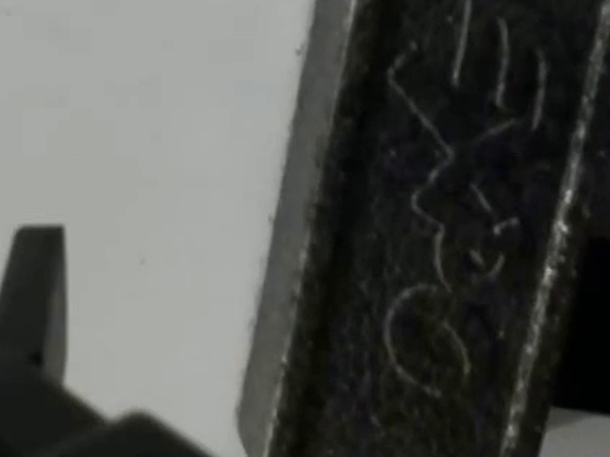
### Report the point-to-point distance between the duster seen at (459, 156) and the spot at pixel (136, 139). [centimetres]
~6.2 cm

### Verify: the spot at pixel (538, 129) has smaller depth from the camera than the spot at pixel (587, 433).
Yes

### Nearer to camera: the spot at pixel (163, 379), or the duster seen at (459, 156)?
Looks like the duster seen at (459, 156).

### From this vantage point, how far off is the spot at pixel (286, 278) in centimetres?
Roughly 19.9 cm from the viewpoint.

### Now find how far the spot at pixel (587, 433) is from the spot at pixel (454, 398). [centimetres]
The distance is about 5.0 cm.

